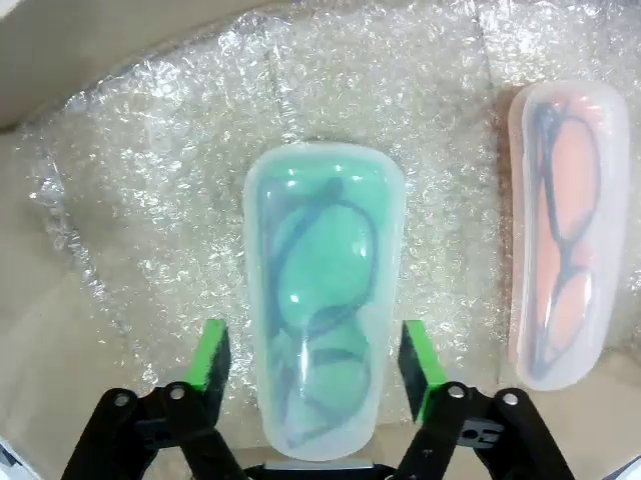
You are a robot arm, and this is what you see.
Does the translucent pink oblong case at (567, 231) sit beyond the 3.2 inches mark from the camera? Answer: yep
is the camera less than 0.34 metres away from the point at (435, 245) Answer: yep
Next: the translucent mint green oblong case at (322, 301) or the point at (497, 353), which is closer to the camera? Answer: the translucent mint green oblong case at (322, 301)
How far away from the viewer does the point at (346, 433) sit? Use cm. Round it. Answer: 18 centimetres
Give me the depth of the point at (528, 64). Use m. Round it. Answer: 0.13 metres
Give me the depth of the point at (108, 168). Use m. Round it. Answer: 0.15 metres
